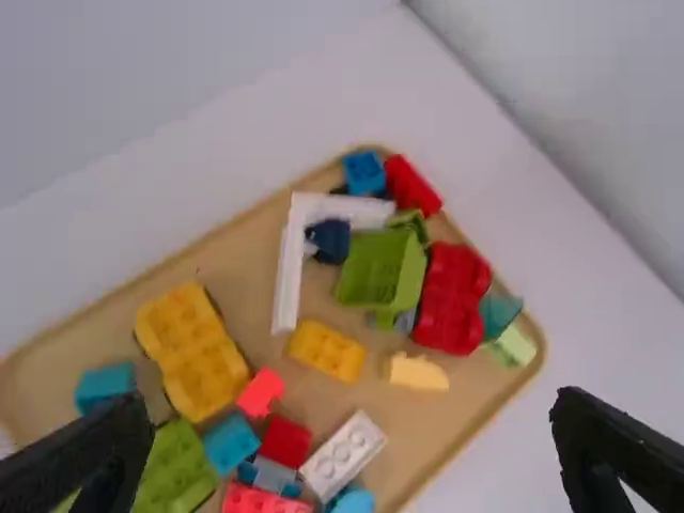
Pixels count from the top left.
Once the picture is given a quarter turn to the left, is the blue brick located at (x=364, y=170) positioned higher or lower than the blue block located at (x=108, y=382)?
higher
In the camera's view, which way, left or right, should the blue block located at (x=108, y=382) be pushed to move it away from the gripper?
left
